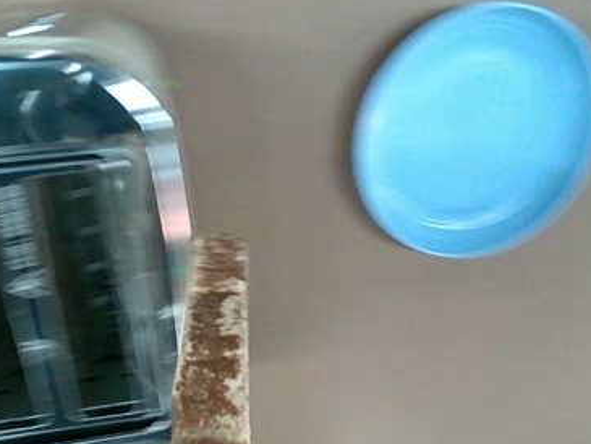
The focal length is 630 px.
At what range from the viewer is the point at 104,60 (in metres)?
0.27

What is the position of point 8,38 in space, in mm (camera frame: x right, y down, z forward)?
(-121, -77, 262)

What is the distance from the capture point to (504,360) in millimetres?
624

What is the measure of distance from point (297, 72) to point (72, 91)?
0.759 ft

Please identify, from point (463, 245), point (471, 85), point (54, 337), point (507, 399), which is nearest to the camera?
point (54, 337)

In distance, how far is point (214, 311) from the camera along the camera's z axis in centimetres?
17.2

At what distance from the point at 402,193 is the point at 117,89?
298 mm

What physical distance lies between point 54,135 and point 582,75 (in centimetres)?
40.7

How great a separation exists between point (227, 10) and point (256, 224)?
0.16m

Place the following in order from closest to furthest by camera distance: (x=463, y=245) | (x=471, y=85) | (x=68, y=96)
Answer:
1. (x=68, y=96)
2. (x=471, y=85)
3. (x=463, y=245)

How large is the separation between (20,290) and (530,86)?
40.4 cm

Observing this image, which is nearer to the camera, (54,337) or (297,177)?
(54,337)

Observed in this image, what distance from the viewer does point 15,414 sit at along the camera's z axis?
31.8cm

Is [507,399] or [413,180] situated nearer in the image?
[413,180]

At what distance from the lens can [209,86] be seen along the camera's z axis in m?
0.46

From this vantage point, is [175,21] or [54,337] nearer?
[54,337]

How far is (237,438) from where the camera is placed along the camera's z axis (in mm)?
135

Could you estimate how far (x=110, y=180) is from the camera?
0.29 metres

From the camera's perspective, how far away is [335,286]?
54.6 cm

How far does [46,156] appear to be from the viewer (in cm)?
27.0

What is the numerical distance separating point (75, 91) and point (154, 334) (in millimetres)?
131

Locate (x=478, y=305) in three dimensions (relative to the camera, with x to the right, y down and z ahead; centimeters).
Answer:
(16.9, 7.8, 59.0)

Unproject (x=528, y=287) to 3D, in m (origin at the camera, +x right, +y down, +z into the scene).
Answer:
(0.216, 0.062, 0.595)
